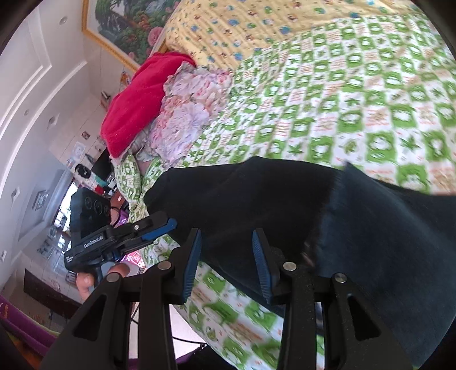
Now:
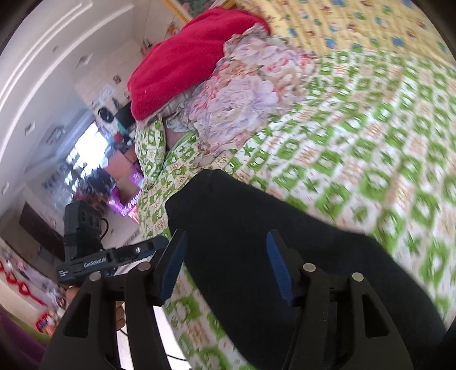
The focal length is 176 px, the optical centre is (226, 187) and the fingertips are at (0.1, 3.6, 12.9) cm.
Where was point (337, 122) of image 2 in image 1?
[242, 111]
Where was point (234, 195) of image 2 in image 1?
[184, 180]
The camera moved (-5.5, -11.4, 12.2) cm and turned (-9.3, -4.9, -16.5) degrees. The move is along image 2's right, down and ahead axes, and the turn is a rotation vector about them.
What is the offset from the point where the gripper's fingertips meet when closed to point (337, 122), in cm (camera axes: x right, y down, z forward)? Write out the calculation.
Match in image 1: (242, 111)
Lens distortion: too large to triangulate
Depth ≈ 24.2 cm
Right of the camera ≈ 19.0 cm
Down from the camera ≈ -11.1 cm
From the fingertips = (right, down, depth) - fingertips = (19.0, -11.1, 24.2) - (0.1, 3.6, 12.9) = (18.9, -14.7, 11.3) cm
Between the fingers? no
